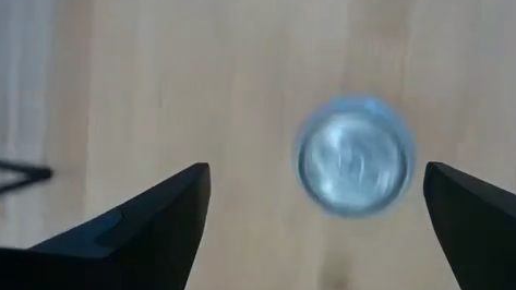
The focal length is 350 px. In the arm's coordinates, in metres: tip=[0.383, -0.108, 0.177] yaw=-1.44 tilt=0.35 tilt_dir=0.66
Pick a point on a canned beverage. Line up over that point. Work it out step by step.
Canned beverage: pixel (356, 145)
Where the gripper would land: (334, 127)
Error right in the image ≈ 0.018 m
Error up in the image ≈ -0.015 m
Image right, in the arm's axes = (cos(yaw), sin(yaw)) = (cos(-1.44), sin(-1.44)) = (0.130, -0.991)
Image up, in the arm's axes = (-sin(yaw), cos(yaw)) = (0.991, 0.130)
Move = error right × image right + error up × image up = 0.018 × (0.130, -0.991) + (-0.015) × (0.991, 0.130) = (-0.013, -0.020) m
Target = tip + move = (0.383, -0.108) + (-0.013, -0.020) = (0.370, -0.128) m
Distance to move = √((-0.013)² + (-0.020)²) = 0.024 m
Lined up to begin with (within 0.02 m)? 0.024 ≥ 0.02, so no
